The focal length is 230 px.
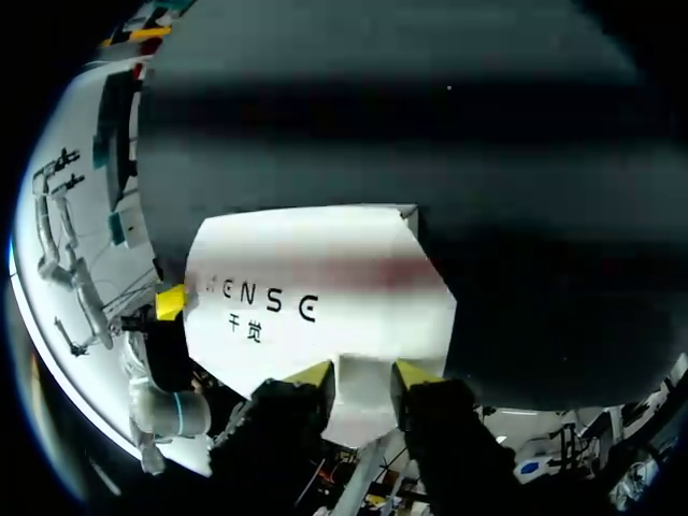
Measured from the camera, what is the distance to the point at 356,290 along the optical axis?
124 millimetres

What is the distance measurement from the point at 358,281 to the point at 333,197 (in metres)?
0.080

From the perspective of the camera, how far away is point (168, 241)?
0.352 m

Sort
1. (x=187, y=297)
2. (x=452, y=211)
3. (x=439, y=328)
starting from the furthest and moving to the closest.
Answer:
(x=187, y=297) → (x=452, y=211) → (x=439, y=328)

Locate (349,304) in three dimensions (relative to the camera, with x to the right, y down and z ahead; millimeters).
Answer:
(-5, 16, 125)

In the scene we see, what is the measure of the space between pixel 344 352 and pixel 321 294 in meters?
0.037

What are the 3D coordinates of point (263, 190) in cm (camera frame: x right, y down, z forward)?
(-9.1, -8.1, 19.0)

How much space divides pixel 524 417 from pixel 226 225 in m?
2.088

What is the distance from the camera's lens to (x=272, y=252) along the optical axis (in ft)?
0.474

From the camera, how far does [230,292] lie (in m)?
0.161

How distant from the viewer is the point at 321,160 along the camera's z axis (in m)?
0.156

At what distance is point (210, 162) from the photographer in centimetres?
20.3

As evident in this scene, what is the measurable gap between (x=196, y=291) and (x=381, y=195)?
7.63 inches

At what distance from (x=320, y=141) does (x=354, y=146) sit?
0.094 ft

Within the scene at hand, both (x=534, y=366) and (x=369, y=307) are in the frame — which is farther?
(x=534, y=366)

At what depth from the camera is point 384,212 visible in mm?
122

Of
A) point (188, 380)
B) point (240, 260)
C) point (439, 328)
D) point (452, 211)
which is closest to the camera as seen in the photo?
point (439, 328)

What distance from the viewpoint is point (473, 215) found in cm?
13.1

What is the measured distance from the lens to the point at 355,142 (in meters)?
0.140

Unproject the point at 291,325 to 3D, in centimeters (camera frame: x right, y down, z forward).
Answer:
(-4.3, 3.2, 13.8)

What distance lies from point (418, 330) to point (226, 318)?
5.99 inches

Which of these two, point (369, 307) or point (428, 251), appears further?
point (428, 251)

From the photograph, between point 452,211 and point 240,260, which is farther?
point 240,260
